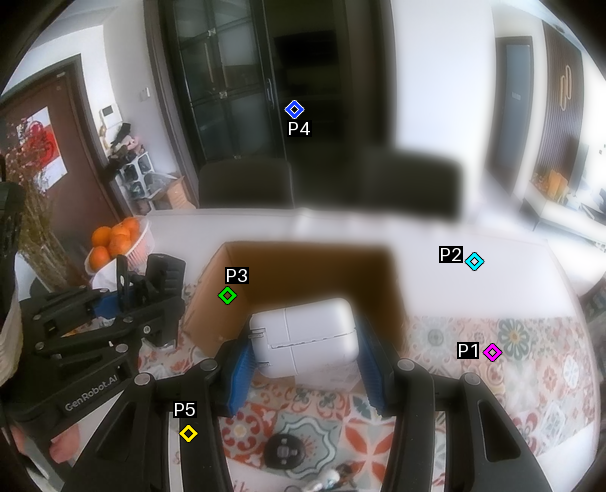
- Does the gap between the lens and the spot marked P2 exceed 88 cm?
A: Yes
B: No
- B
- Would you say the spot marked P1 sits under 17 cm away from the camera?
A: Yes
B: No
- B
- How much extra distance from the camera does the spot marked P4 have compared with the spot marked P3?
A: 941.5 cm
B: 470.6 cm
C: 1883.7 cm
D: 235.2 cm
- D
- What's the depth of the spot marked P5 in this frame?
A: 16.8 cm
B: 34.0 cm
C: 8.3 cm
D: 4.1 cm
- D
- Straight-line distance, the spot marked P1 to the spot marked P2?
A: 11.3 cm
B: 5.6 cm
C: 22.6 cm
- C
